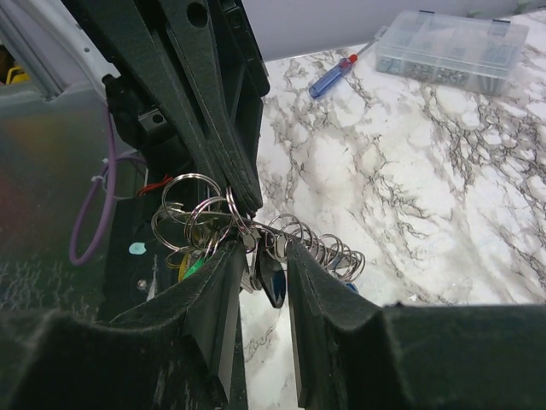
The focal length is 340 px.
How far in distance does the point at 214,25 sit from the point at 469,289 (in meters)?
0.329

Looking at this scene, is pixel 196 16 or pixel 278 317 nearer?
pixel 196 16

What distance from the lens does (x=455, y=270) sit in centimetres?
34.4

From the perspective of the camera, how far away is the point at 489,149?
1.428 ft

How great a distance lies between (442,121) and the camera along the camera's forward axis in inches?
18.71

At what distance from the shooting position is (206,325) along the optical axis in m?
0.079

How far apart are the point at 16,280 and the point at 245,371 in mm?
305

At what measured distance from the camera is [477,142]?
445mm

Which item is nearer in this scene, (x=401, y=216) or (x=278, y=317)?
(x=278, y=317)

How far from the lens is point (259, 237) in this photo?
14.4cm

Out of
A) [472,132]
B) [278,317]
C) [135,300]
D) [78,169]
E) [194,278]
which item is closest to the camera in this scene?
[194,278]

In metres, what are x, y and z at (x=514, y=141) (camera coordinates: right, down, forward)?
(0.317, -0.088, 0.438)

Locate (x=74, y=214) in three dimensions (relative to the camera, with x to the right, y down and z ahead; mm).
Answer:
(-274, 10, 452)

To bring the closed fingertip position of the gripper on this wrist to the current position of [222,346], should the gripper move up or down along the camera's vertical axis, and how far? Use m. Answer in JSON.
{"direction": "down", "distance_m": 0.022}

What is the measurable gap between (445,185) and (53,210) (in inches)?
20.58

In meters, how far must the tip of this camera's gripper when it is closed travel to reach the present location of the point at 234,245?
0.017

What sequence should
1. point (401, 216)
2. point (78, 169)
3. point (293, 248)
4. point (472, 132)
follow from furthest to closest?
point (78, 169) > point (472, 132) > point (401, 216) > point (293, 248)

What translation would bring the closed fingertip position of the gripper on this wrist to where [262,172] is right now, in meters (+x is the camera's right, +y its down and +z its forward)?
(-0.012, -0.067, 0.310)

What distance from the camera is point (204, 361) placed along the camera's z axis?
0.078m

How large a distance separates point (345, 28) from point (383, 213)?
44.4cm

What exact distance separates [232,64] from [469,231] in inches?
12.79

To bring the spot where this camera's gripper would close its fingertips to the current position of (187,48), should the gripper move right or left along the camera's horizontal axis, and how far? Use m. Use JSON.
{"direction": "left", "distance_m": 0.030}

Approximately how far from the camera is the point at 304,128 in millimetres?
503

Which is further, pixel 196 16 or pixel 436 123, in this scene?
pixel 436 123

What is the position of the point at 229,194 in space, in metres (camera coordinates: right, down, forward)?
(-0.019, -0.005, 0.138)

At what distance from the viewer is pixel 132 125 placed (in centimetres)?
37.4

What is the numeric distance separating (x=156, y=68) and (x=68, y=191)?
1.405 feet
